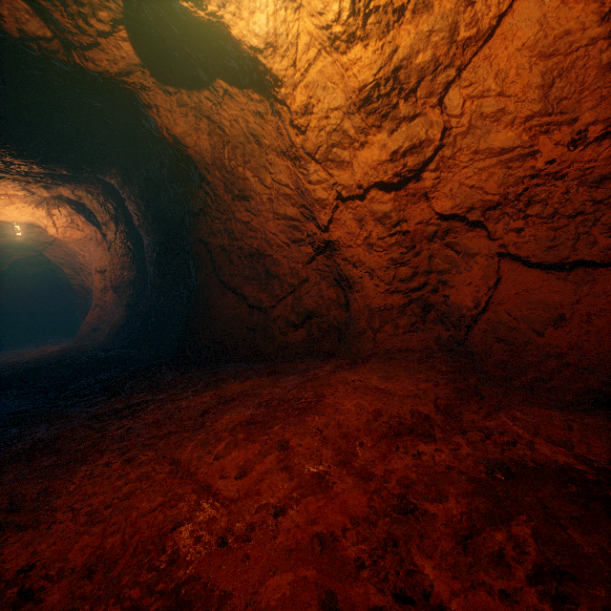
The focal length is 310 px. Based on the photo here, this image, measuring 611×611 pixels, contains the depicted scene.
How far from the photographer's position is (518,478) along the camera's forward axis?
1.74 metres

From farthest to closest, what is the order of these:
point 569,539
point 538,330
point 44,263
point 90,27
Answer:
point 44,263, point 90,27, point 538,330, point 569,539

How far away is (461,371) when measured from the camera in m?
3.08

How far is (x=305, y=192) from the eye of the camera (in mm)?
4504

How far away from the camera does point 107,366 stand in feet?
20.9

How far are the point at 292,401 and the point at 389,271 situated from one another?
7.16 ft

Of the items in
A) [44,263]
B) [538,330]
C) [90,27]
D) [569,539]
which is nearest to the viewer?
[569,539]

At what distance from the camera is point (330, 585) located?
1302 millimetres

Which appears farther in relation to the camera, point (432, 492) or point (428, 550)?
point (432, 492)

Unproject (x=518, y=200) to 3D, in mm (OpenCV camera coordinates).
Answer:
(2226, -1091, 3188)

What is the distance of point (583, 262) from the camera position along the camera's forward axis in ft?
9.22

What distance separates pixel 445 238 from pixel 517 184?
0.90 meters

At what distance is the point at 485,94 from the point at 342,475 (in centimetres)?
377

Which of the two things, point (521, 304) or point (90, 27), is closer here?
point (521, 304)

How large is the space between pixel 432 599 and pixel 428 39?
4.33 meters

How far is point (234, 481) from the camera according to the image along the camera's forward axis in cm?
204

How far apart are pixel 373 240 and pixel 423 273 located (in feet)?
2.62

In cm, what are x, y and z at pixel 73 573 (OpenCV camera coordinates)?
(-115, 132, 150)

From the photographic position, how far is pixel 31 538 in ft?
5.81

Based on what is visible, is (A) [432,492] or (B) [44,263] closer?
(A) [432,492]

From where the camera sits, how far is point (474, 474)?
183cm

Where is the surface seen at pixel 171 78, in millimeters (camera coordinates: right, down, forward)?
(-1957, -3308, 4457)

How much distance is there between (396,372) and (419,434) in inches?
38.5
